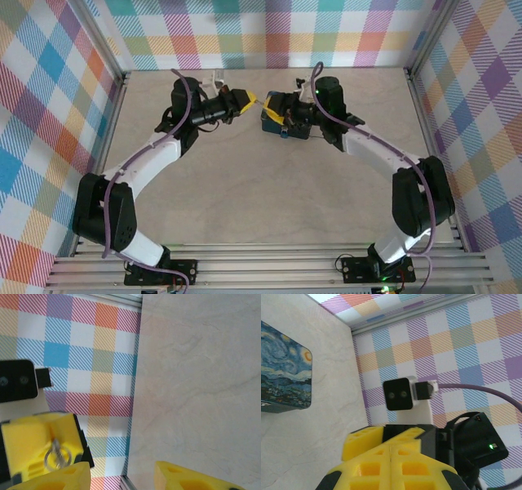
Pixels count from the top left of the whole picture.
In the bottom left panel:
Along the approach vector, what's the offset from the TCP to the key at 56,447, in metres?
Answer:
0.017 m
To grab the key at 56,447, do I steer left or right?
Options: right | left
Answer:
left
